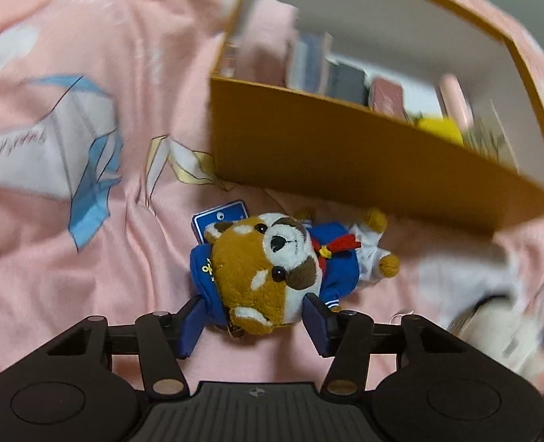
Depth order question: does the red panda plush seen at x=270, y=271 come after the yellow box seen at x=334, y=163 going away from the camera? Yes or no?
no
